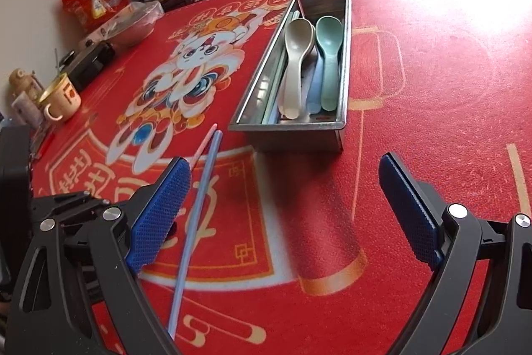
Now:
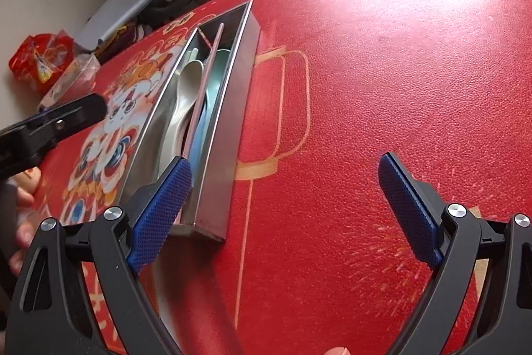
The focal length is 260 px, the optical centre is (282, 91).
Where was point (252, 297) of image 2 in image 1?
[368, 192]
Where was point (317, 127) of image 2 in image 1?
[410, 82]
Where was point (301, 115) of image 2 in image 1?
[397, 74]
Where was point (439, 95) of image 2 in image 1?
[490, 79]
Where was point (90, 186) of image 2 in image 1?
[162, 112]
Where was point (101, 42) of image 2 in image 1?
out of view
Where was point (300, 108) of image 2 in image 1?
[396, 69]
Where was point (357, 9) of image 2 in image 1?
[432, 13]
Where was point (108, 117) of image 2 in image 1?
[180, 57]
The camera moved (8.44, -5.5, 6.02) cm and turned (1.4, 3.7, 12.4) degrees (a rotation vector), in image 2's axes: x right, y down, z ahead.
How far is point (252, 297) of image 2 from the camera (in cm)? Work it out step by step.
Match in image 1: (368, 192)
Lens distortion: too large to triangulate
Depth by eye ≈ 11.4 cm
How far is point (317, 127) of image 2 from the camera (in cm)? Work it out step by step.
Match in image 1: (410, 82)
Lens distortion: too large to triangulate
Depth by eye ≈ 18.6 cm
